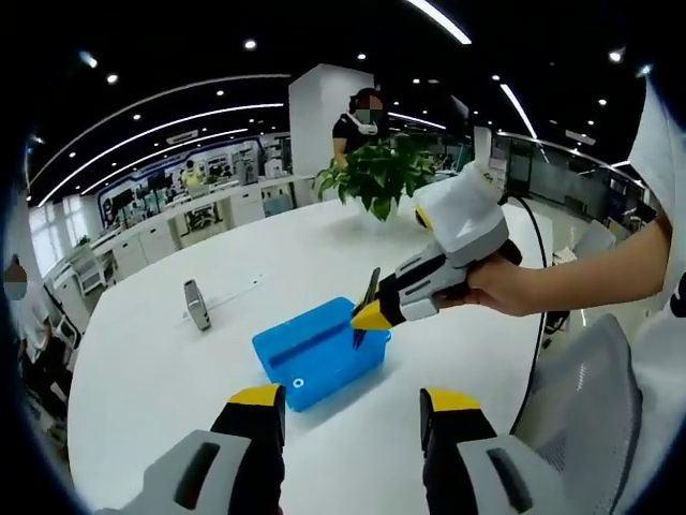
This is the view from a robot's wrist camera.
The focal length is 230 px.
1. What's the range from the camera to the surface at (334, 294)? Answer in cm. A rough figure will do.
47 centimeters
2. What's the range from the camera to the surface at (406, 224)? Answer in cm. A rough figure will do.
83 centimeters
3. What's the range from the camera to the surface at (249, 384)? Answer in cm. A rough figure will do.
28 centimeters
4. What's the range from the camera to the surface at (364, 178)? Answer in cm. A rough figure will do.
63 centimeters
5. What's the range from the camera to the surface at (416, 420)? Answer in cm. A rough figure will do.
23 centimeters
6. What's the range from the camera to the surface at (300, 405)? Answer in cm. A rough figure will do.
24 centimeters
7. How far from the camera would you say the surface at (263, 340) is? Answer in cm. A rough figure will do.
30 centimeters
